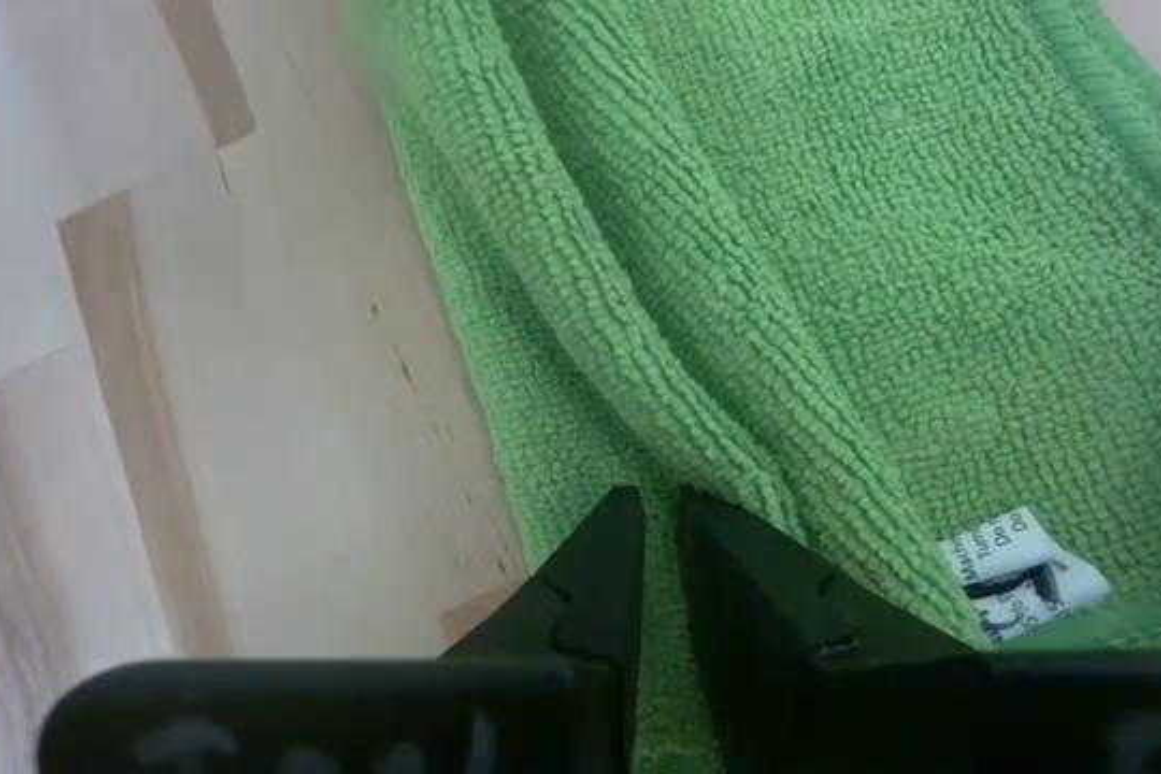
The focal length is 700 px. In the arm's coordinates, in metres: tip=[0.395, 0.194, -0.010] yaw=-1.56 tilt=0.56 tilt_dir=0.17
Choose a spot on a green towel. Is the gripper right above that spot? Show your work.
Green towel: pixel (646, 461)
Spot straight below the gripper: (660, 509)
Error right in the picture ≈ -0.003 m
Error up in the picture ≈ 0.007 m
Picture right, in the arm's axes = (cos(yaw), sin(yaw)) = (cos(-1.56), sin(-1.56)) = (0.011, -1.000)
Picture up, in the arm's axes = (-sin(yaw), cos(yaw)) = (1.000, 0.011)
Move = error right * picture right + error up * picture up = -0.003 * (0.011, -1.000) + 0.007 * (1.000, 0.011) = (0.007, 0.003) m
Target = tip + move = (0.395, 0.194) + (0.007, 0.003) = (0.402, 0.197) m
Length of the move = sqrt(0.007^2 + 0.003^2) = 0.008 m
Lined up (within 0.02 m)? 0.008 < 0.02, so yes
